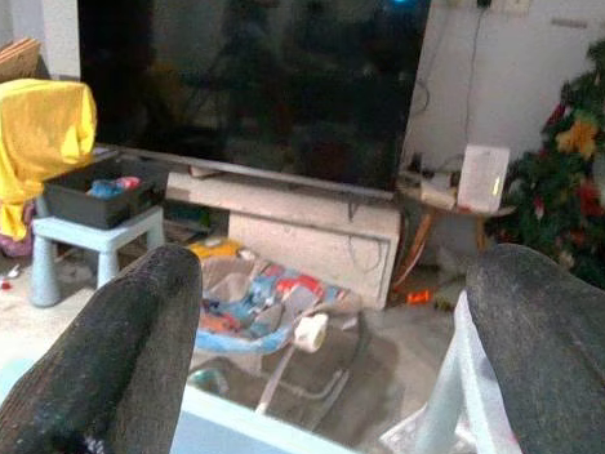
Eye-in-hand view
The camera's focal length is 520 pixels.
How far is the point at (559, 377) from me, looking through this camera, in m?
~0.072 m
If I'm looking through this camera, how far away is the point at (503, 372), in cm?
~9.0 cm
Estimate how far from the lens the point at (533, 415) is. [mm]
~79 mm
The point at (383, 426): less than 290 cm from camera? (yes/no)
Yes
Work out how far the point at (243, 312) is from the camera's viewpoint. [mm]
~1303 mm
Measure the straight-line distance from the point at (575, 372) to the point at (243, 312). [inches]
~49.7 in
